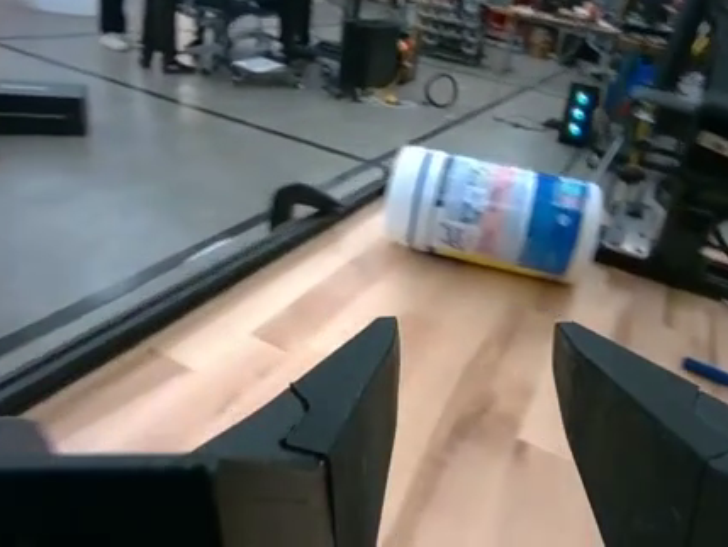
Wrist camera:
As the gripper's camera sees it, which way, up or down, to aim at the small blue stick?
down
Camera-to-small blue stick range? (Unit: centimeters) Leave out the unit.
47.9
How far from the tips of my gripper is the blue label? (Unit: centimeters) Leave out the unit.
44.8
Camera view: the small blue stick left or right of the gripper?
right
